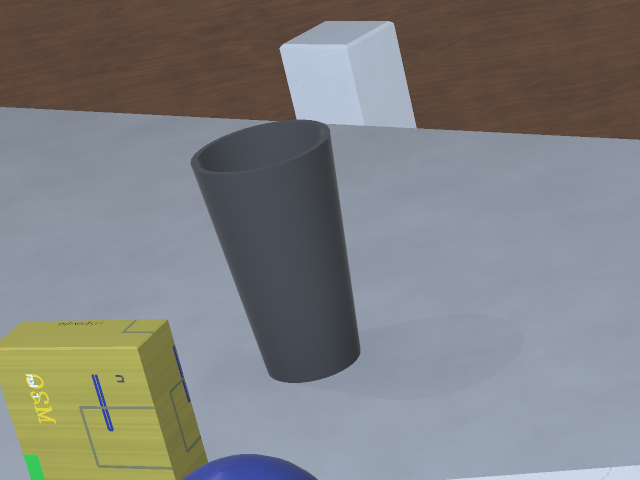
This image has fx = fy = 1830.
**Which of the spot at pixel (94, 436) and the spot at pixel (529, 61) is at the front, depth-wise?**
The spot at pixel (94, 436).

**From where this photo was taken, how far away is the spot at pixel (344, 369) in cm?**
86.7 centimeters.

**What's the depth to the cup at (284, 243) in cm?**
83.1 centimeters.

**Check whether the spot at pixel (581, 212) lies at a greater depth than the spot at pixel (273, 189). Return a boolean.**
True

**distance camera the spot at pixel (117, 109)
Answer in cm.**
374.5 centimeters.

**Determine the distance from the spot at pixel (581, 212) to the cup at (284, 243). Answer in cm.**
21.6 centimeters.

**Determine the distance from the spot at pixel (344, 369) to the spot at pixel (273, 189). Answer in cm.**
10.2 centimeters.

